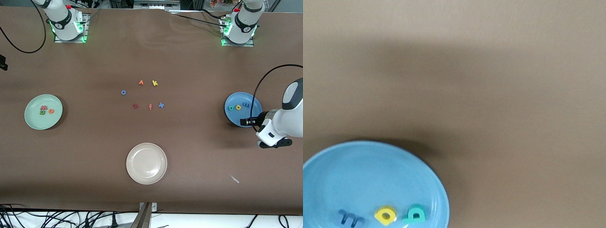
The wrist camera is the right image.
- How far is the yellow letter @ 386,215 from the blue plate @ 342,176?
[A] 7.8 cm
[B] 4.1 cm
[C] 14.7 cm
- [A]
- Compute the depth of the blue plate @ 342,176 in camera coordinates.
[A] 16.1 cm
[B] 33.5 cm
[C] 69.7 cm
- [B]
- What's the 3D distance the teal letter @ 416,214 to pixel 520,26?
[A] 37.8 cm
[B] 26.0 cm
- [B]
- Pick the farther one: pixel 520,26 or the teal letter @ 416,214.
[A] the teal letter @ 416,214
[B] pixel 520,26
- [A]
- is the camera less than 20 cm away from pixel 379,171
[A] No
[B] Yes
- [A]
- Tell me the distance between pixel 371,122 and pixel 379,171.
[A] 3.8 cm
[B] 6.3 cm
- [B]
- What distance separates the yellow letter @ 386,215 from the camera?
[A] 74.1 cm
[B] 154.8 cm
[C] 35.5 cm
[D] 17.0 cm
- [C]
